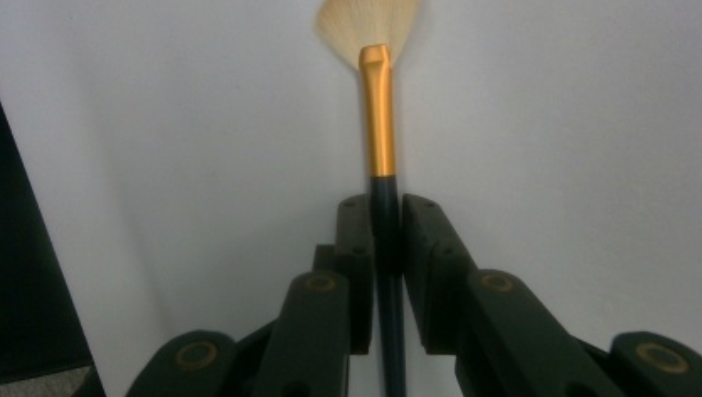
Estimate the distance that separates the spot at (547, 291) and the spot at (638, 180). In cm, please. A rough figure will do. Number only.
4
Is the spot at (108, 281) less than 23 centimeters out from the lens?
Yes.
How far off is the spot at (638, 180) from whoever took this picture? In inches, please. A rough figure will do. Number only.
4
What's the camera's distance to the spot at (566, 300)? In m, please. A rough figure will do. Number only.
0.12
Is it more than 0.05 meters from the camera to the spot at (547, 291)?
Yes.
